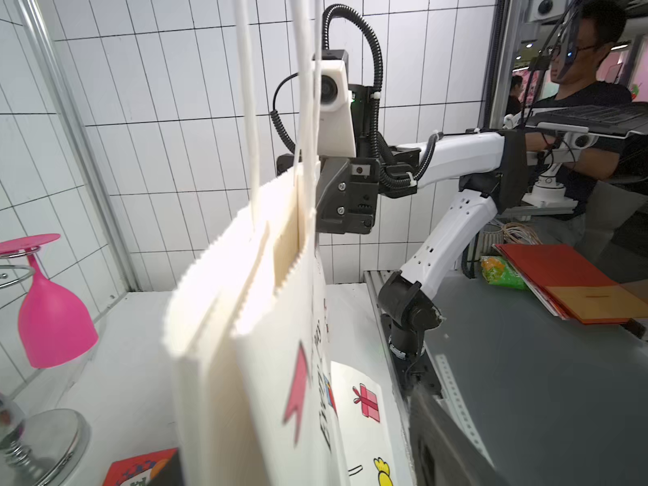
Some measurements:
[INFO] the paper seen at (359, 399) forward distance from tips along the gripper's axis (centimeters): 20
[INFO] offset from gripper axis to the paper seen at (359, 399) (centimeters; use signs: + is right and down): (7, 29)
